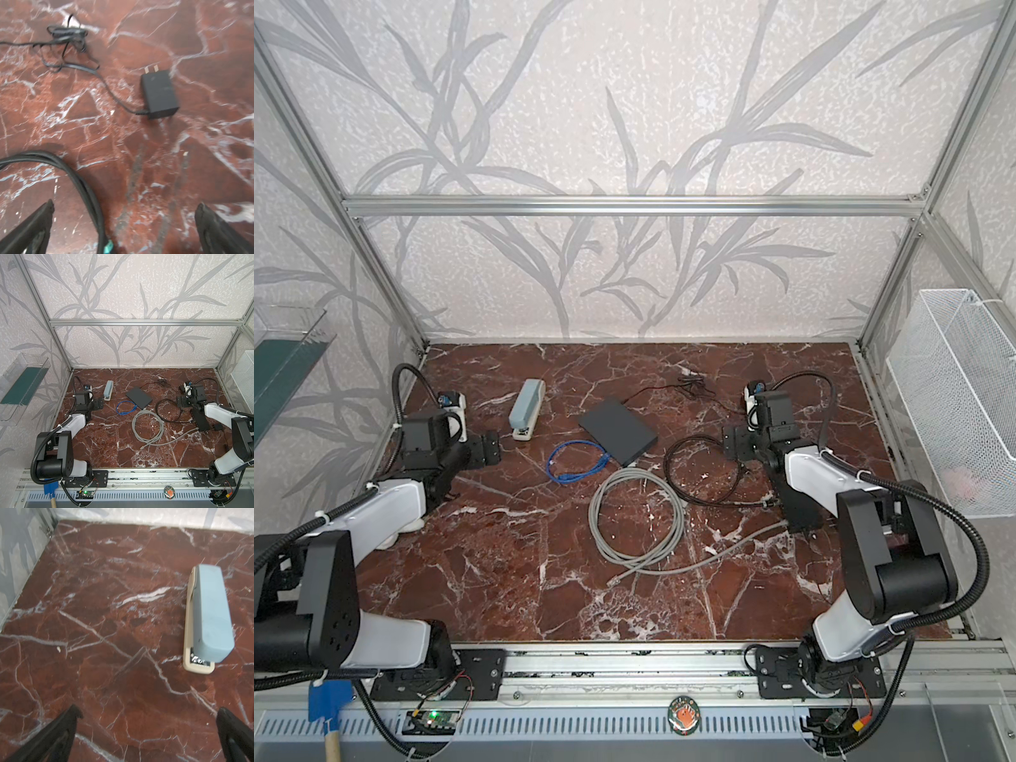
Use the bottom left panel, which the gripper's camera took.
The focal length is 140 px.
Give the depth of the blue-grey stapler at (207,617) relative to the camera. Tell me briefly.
I'd estimate 15.6 centimeters.
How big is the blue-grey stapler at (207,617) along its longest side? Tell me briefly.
Best guess, 14.4 centimeters.
